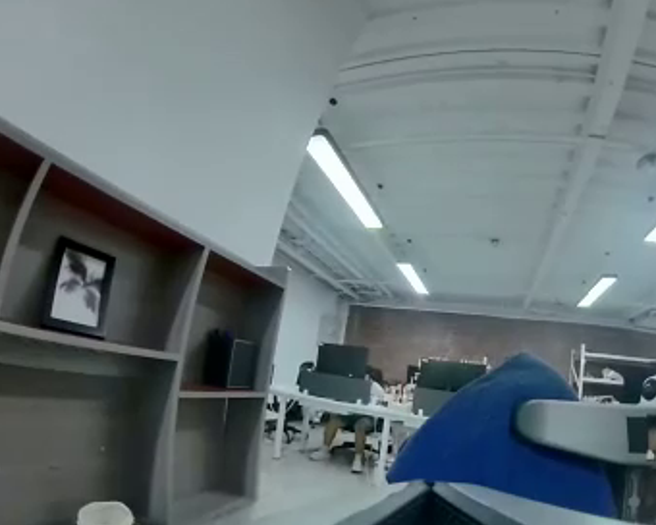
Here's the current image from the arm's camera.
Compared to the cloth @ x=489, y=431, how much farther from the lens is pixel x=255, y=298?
70.1 cm
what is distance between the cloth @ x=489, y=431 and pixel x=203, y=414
76.1 cm
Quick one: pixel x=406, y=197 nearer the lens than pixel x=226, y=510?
no
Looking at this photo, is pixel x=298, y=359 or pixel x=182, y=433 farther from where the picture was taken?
pixel x=298, y=359
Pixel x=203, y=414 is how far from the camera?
69.2 cm
